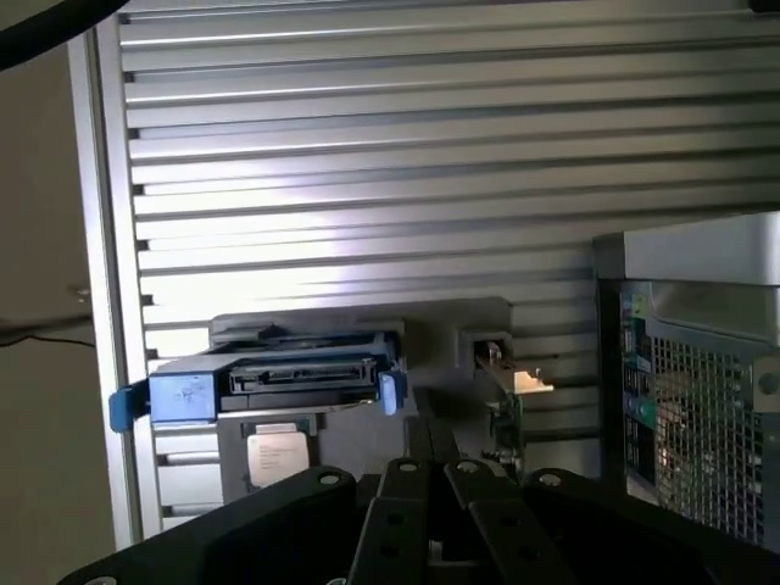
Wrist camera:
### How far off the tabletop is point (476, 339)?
4.4 cm

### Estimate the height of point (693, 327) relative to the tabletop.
10.0 cm

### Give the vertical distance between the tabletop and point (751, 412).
13.9 cm

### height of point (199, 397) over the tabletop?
16.2 cm

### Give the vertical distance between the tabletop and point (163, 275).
0.0 cm

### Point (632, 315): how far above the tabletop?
3.4 cm

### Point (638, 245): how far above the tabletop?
7.2 cm

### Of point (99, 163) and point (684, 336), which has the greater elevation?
point (684, 336)

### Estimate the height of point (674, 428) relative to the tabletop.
7.8 cm

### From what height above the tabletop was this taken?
35.1 cm

